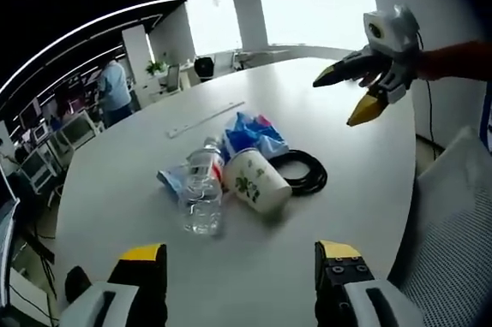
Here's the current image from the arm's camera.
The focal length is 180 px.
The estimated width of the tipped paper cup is 63 mm.
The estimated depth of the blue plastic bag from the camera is 310 mm.
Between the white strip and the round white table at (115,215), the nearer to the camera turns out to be the round white table.
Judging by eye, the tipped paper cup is 225 mm from the camera.
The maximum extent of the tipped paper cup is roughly 97 mm.
